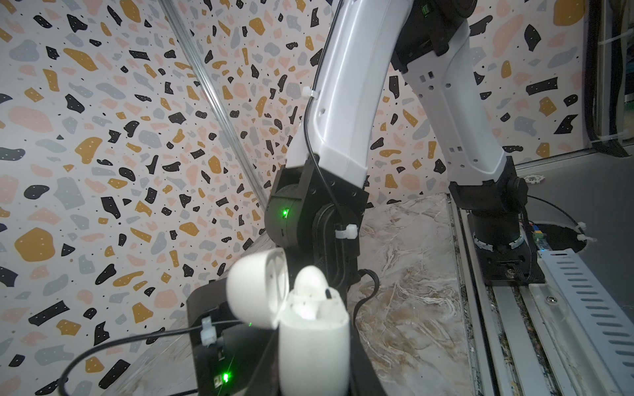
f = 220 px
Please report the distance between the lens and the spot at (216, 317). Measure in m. About 0.134 m.
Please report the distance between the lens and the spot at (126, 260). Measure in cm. Maybe 59.4 cm.
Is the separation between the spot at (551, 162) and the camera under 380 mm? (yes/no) No
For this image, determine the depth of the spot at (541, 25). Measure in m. That's 0.477 m.
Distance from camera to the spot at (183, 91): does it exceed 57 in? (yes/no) No
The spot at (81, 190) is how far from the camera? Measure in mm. It's about 538 mm away.
